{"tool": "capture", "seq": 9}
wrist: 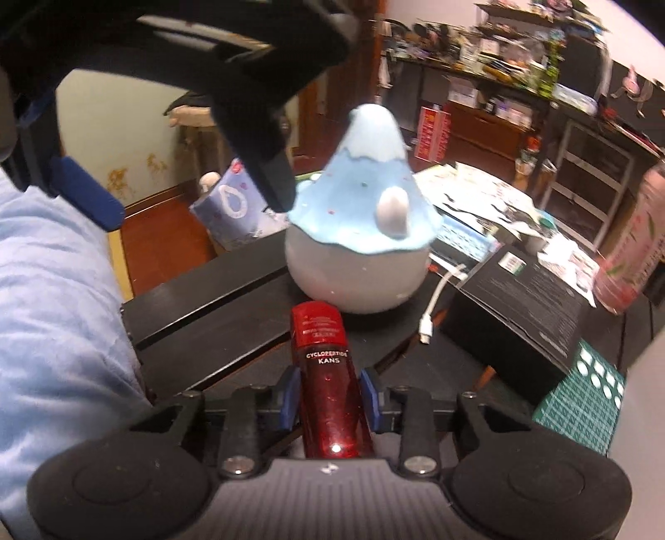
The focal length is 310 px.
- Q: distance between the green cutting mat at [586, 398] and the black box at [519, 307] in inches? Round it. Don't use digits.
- four inches
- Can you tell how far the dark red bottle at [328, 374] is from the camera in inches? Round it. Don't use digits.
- five inches
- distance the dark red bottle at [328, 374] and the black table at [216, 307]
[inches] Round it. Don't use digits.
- six inches
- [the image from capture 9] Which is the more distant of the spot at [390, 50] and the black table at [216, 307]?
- the spot at [390, 50]
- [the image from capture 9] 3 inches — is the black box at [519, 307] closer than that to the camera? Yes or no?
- no
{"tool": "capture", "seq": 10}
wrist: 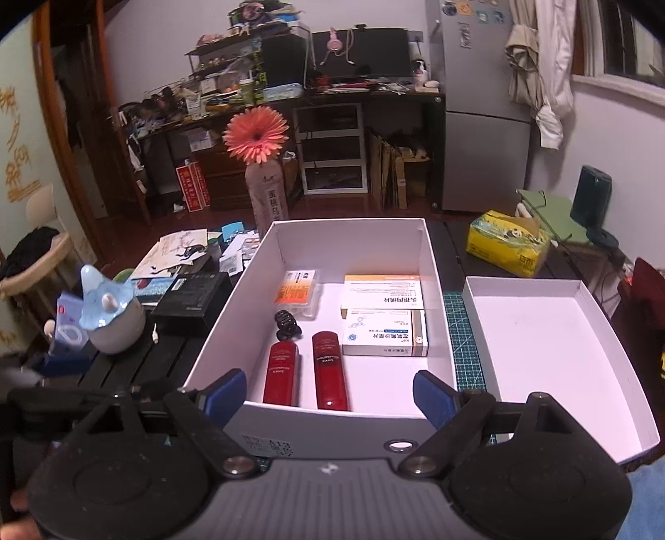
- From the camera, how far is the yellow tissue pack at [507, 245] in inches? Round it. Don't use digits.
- seventeen inches
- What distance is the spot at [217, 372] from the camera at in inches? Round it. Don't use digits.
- eleven inches
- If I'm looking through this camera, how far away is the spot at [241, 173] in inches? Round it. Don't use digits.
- seventy-three inches
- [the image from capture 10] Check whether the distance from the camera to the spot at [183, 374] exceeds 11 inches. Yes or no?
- yes
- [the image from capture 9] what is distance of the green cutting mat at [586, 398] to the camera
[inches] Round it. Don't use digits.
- seven inches
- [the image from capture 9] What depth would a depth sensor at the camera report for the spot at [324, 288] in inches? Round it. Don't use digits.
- eight inches
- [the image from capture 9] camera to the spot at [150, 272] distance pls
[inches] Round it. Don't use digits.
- thirty-nine inches
